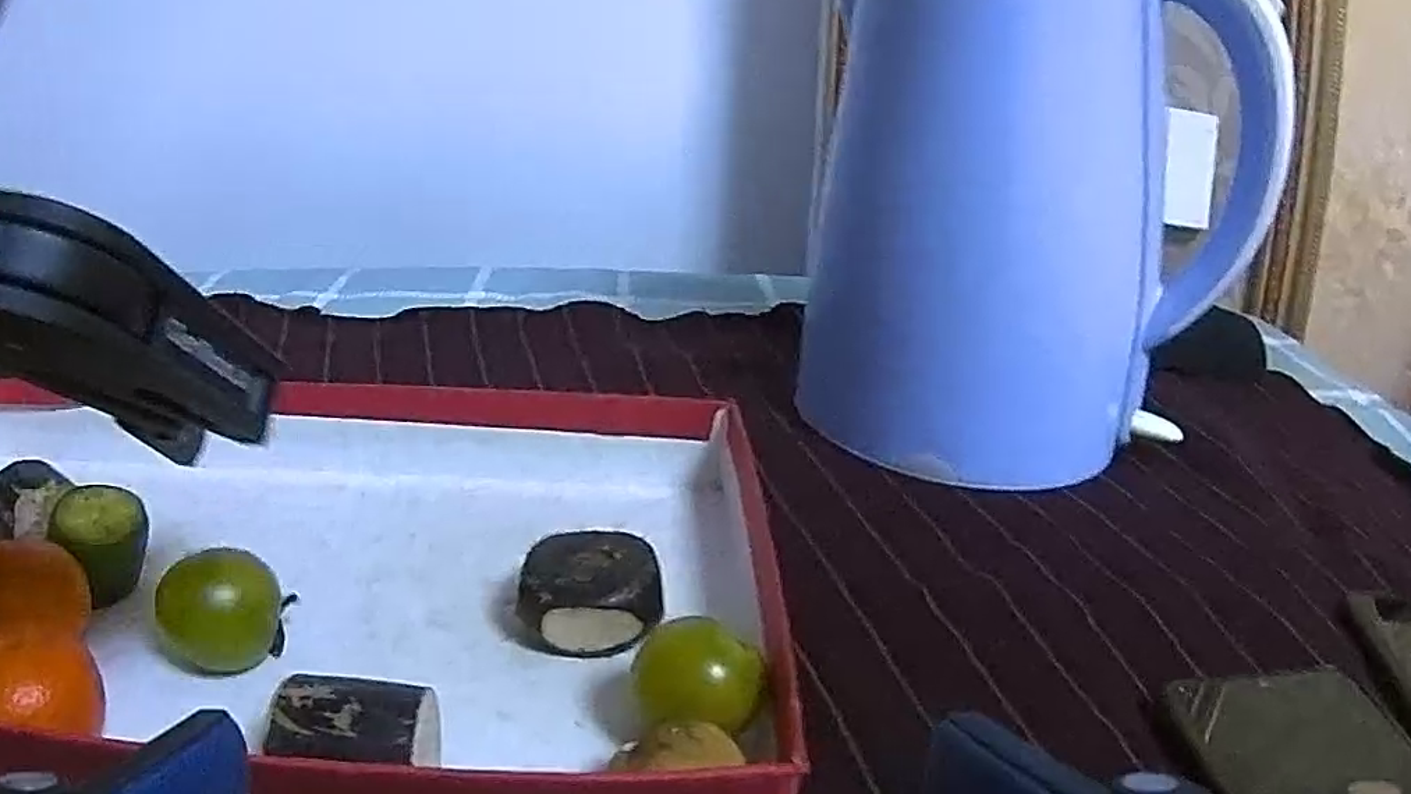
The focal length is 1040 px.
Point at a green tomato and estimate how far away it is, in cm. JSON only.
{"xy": [219, 612], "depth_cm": 26.3}
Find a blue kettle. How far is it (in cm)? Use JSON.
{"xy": [1014, 195], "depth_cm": 35.9}
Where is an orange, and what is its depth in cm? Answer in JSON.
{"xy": [18, 592], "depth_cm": 25.0}
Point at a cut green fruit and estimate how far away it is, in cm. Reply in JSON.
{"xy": [102, 530], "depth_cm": 29.0}
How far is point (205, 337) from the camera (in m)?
0.20
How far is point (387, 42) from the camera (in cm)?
83.0
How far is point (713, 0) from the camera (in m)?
0.78
